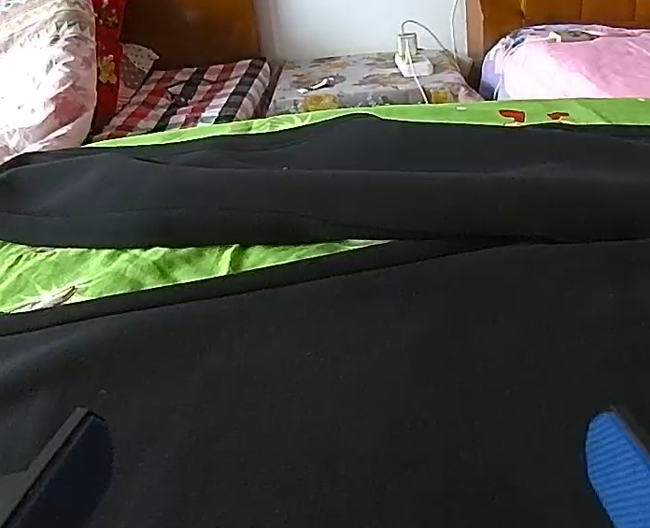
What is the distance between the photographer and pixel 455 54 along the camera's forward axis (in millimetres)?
1604

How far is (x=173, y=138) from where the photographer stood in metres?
0.59

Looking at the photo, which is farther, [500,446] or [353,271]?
[353,271]

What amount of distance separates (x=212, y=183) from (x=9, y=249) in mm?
181

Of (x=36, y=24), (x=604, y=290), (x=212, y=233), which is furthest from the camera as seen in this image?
(x=36, y=24)

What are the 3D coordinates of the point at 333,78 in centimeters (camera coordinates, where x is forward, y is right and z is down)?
(142.8, 2.0, -47.2)

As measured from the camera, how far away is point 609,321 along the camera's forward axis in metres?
0.25

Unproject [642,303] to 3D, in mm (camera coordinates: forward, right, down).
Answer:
(252, 155, 20)

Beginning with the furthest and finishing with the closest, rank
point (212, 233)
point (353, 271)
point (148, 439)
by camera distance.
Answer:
1. point (212, 233)
2. point (353, 271)
3. point (148, 439)

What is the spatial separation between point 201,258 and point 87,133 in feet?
3.16

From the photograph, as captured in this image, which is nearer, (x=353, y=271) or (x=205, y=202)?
(x=353, y=271)

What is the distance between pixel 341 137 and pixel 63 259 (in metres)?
0.23

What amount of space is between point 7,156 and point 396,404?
39.98 inches

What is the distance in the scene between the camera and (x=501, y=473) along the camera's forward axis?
192mm

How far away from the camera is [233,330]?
0.28 m

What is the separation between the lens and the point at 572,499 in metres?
0.18

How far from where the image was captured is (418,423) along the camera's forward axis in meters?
0.22

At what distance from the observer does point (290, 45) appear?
5.319ft

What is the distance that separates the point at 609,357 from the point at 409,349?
0.294ft

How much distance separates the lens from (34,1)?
46.78 inches

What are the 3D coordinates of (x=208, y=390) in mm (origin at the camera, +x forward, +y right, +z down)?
(247, -51, 55)

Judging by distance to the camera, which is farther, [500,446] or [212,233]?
[212,233]

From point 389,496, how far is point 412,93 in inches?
47.47
